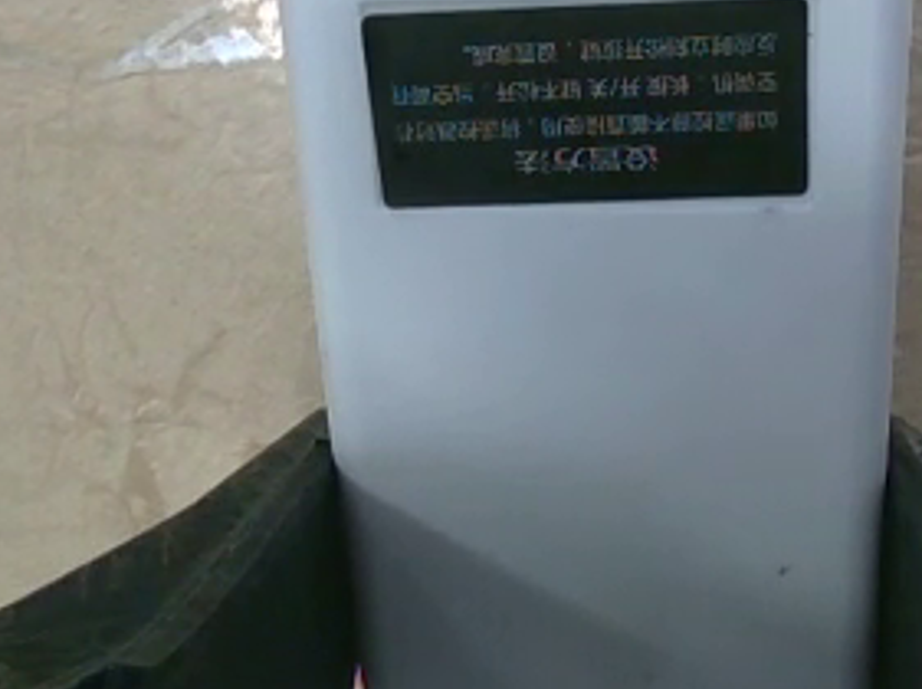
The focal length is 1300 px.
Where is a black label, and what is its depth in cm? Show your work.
Location: (657, 96)
Edge pixels: (370, 110), (807, 95)
Apparent size = sqrt((807 - 370)^2 + (110 - 95)^2) = 437 px
Real size: about 3.7 cm
Depth = focal length * real size / apparent size = 1300 * 3.7 / 437 = 11.0 cm
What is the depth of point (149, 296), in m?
0.190
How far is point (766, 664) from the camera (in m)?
0.128
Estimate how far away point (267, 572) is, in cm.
10.0
